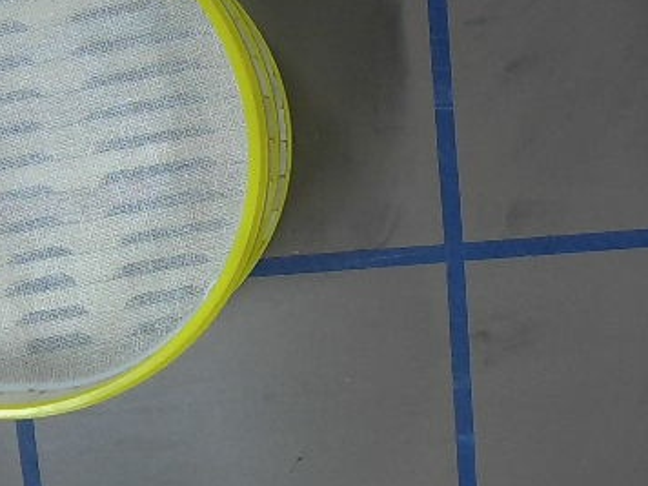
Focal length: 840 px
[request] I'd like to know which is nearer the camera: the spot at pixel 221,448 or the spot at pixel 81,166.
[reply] the spot at pixel 81,166
